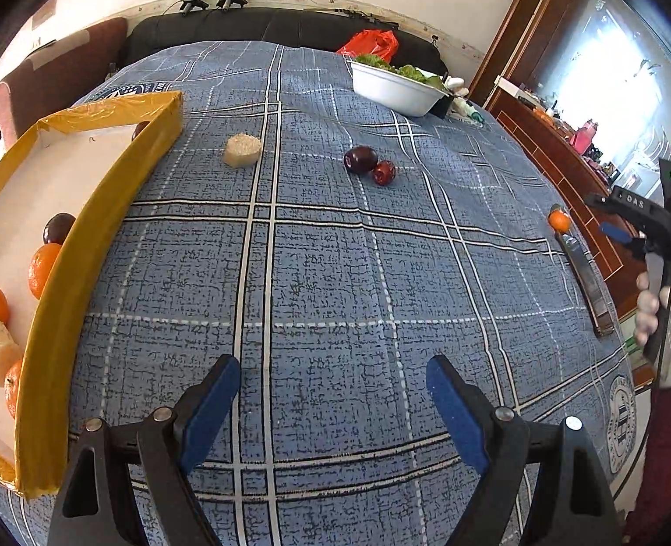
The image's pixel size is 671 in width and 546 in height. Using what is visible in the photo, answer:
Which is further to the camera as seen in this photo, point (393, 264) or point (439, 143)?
point (439, 143)

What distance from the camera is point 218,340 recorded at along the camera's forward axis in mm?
121

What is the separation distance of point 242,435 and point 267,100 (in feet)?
1.01

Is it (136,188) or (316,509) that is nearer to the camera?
(316,509)

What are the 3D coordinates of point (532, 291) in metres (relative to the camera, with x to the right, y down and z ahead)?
(0.188, 0.015, 0.206)

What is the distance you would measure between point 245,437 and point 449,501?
0.11 meters

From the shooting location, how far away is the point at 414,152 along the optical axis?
11.11 inches

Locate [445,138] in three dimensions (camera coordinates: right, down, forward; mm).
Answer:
(156, -193, 327)

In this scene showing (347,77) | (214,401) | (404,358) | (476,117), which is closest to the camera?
(214,401)

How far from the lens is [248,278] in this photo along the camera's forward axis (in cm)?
14.5

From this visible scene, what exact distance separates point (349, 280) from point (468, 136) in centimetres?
36.5

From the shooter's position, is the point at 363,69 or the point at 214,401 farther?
the point at 363,69

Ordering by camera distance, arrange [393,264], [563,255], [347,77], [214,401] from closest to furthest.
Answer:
[214,401] → [393,264] → [563,255] → [347,77]

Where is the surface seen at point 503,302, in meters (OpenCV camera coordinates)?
(0.136, 0.022, 0.187)

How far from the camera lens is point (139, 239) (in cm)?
13.9

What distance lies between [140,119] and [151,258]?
0.617 feet

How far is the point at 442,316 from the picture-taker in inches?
6.41

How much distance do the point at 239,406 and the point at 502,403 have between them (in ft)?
0.51

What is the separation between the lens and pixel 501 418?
0.206 ft

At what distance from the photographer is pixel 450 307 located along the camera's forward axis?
0.554 feet

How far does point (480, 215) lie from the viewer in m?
0.24

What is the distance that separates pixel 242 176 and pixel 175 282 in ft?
0.33

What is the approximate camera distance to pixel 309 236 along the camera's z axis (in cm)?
17.3
